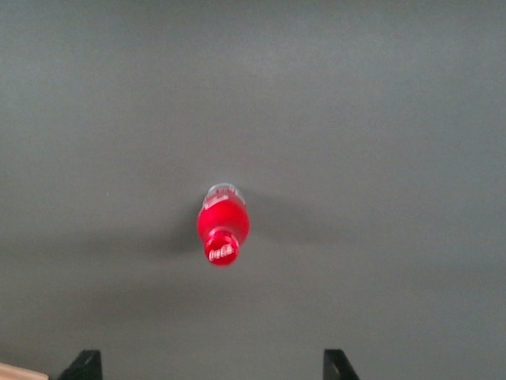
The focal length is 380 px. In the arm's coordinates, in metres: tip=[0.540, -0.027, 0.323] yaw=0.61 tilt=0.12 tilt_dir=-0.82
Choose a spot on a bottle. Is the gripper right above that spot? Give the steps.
Bottle: pixel (224, 219)
Where the gripper would land: (216, 251)
Offset right in the picture ~ 0.006 m
Offset up in the picture ~ 0.017 m
Picture right, in the arm's axes = (cos(yaw), sin(yaw)) = (cos(0.61), sin(0.61)) = (0.820, 0.573)
Picture up, in the arm's axes = (-sin(yaw), cos(yaw)) = (-0.573, 0.820)
Move = offset right * picture right + offset up * picture up = 0.006 * (0.820, 0.573) + 0.017 * (-0.573, 0.820) = (-0.005, 0.017) m
New position = tip + move = (0.540, -0.027) + (-0.005, 0.017) = (0.535, -0.010) m
Distance to move = sqrt((-0.005)**2 + 0.017**2) = 0.018 m
Lined up (within 0.02 m)? 0.018 < 0.02, so yes
